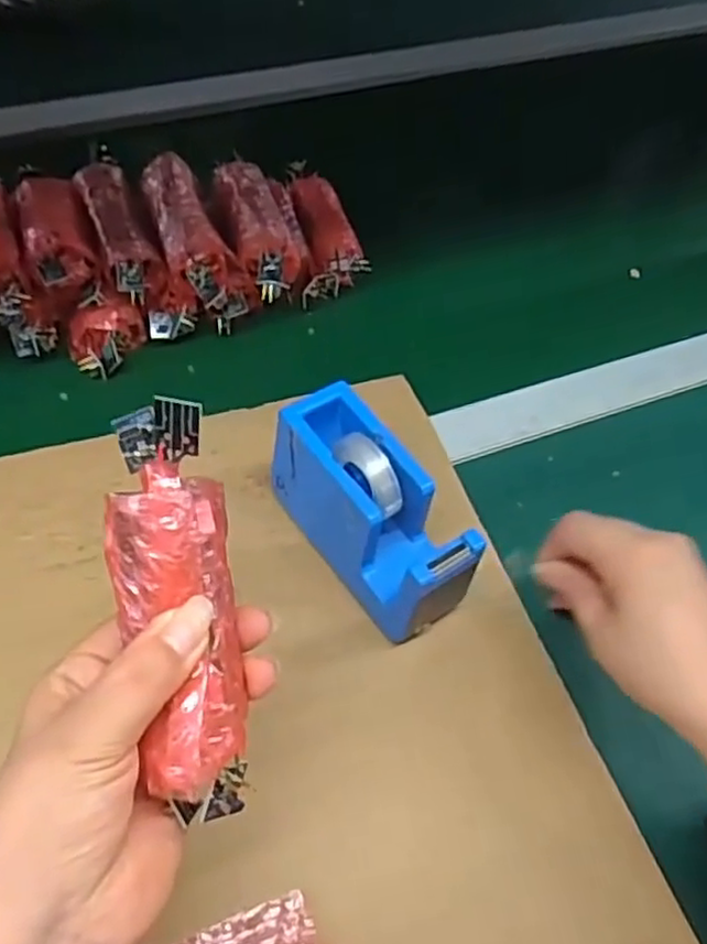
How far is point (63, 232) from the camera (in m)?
0.499
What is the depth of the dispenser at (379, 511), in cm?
41.8
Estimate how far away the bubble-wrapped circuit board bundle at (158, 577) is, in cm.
25.0
